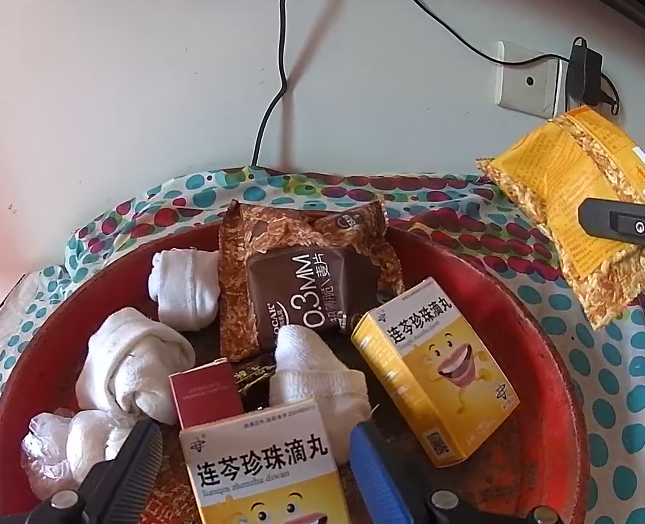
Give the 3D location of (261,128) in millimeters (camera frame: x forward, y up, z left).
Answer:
(425, 165, 67)

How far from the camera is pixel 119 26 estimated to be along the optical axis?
33.5 centimetres

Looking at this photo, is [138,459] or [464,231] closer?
[138,459]

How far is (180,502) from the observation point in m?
0.141

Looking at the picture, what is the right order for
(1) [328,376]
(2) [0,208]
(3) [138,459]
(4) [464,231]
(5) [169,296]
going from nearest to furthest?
(3) [138,459]
(1) [328,376]
(5) [169,296]
(4) [464,231]
(2) [0,208]

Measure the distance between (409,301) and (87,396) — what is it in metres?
0.185

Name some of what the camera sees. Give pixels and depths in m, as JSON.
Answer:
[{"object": "red basin", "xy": [530, 333], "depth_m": 0.203}]

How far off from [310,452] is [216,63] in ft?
1.371

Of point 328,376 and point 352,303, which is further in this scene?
point 352,303

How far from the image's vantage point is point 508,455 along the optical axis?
0.554 ft

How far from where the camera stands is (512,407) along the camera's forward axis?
16.4 cm

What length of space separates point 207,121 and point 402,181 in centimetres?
24.7

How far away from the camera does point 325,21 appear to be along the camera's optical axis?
1.154 feet

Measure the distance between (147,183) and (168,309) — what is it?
1.062ft

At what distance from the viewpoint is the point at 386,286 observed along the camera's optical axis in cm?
23.6

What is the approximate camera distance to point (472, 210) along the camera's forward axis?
1.277 feet

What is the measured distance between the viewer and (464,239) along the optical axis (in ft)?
1.143

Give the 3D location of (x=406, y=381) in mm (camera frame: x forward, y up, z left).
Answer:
(164, -54, -41)
